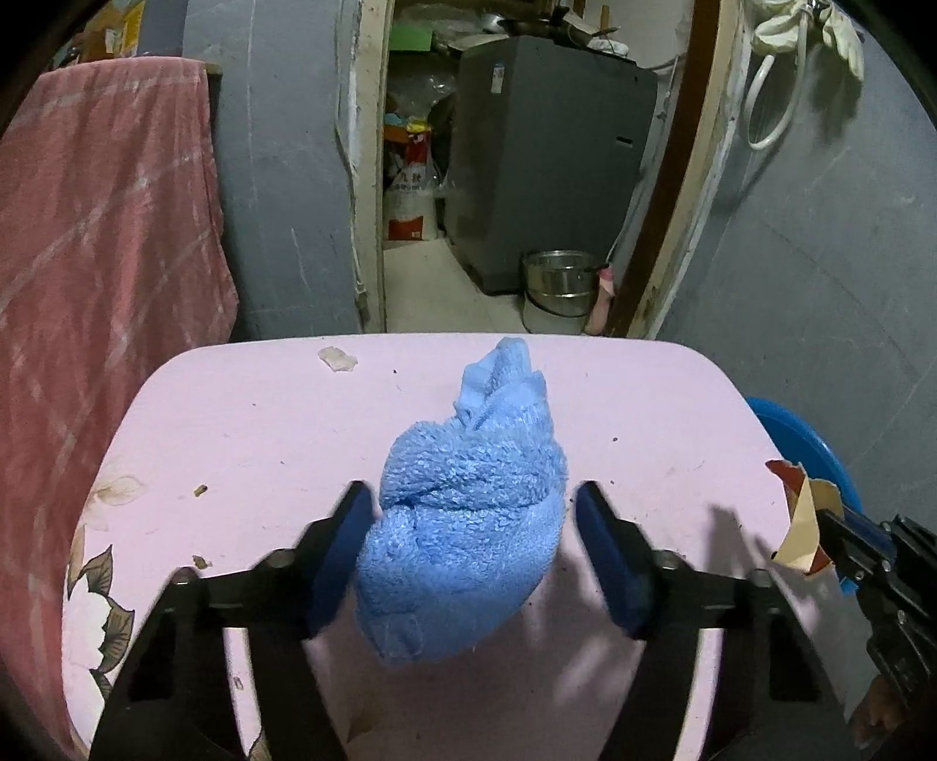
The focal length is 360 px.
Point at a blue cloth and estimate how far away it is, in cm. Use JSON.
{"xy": [468, 516], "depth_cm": 9.8}
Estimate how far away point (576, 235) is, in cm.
105.0
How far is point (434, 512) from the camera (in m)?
0.101
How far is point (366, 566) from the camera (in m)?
0.087
